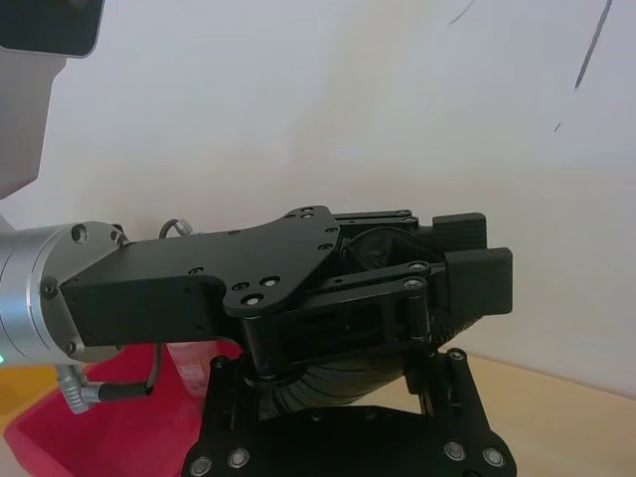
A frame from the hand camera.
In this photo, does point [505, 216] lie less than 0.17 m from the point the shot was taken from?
no
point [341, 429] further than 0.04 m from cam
yes
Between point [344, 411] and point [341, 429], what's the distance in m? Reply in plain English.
Looks like 0.007 m.
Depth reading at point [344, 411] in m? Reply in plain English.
That's 0.113 m.
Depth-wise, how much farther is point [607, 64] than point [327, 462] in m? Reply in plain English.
Around 0.122 m, I think.
